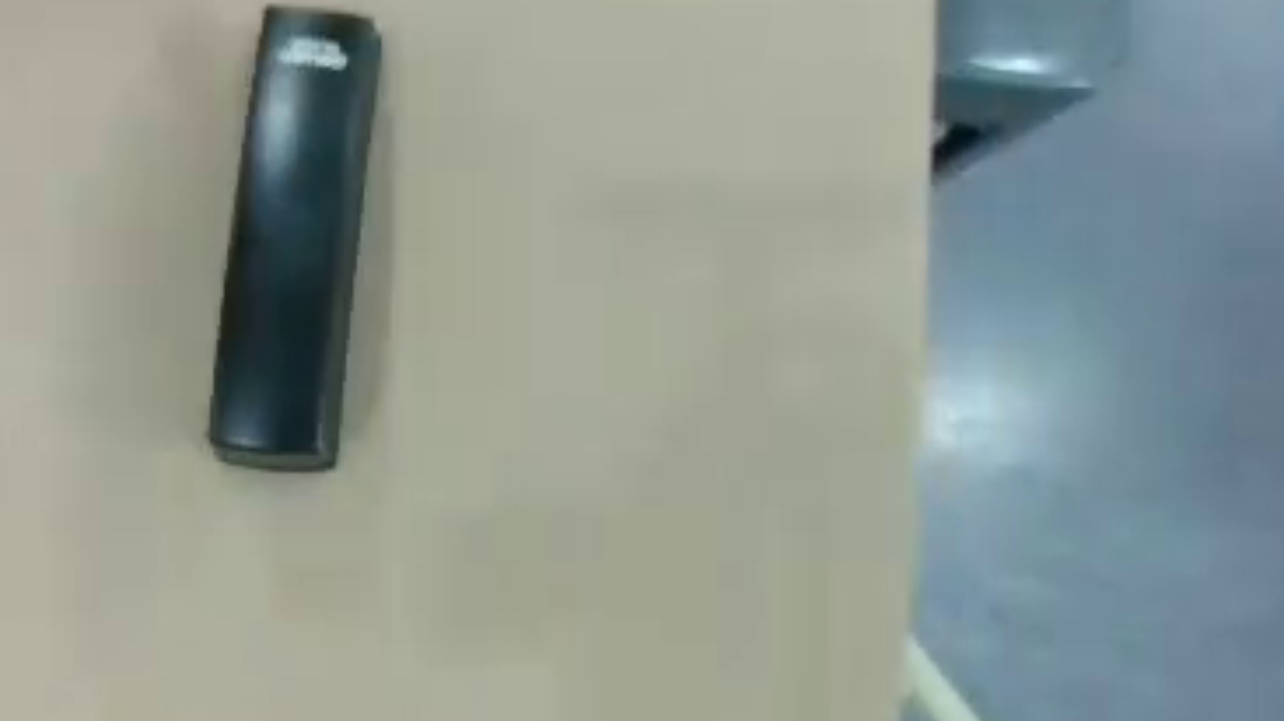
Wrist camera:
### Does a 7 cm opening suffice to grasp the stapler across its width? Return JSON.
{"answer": true}

